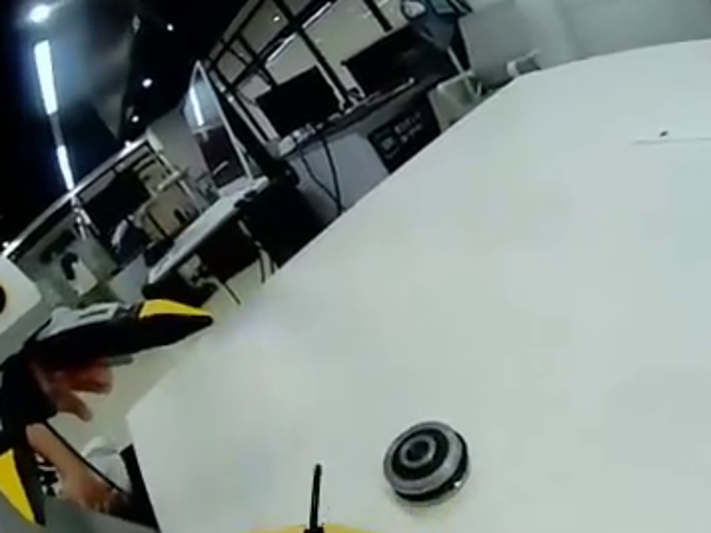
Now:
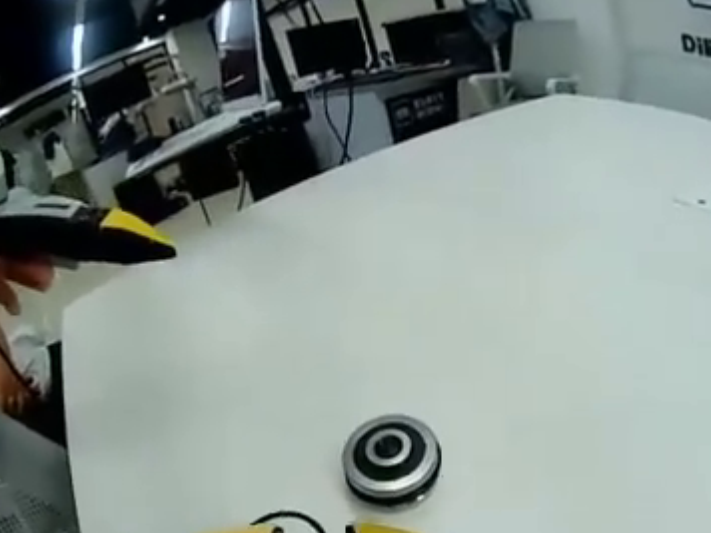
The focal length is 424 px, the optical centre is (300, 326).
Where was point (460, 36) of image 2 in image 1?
[416, 51]
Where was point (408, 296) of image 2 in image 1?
[418, 319]
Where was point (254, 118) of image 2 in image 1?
[247, 199]
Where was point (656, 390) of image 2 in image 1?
[651, 327]
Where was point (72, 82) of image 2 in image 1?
[71, 202]
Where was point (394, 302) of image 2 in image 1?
[408, 328]
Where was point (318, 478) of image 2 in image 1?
[367, 488]
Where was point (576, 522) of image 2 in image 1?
[598, 466]
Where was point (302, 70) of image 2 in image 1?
[282, 131]
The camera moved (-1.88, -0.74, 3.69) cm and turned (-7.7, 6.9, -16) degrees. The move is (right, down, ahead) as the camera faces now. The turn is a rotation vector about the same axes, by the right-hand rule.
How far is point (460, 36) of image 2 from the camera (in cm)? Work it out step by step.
In image 1: (416, 51)
Lens distortion: too large to triangulate
Estimated depth ≈ 198.6 cm
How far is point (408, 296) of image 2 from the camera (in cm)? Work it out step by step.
In image 1: (418, 319)
Lens distortion: small
With the camera's turn undone = (418, 319) rotated by (7.7, -6.9, 16) degrees = (371, 288)
Shift in x = 371 - 408 = -37 px
Pixels from centre = 371 - 300 = 71 px
Depth = (focal length · move right - pixels from centre · move ahead) / shift = (424 · (-1.88) - 71 · 3.69) / (-37) = (-797.12 - 261.99) / (-37) = -1059.11 / (-37) = 28.6 cm
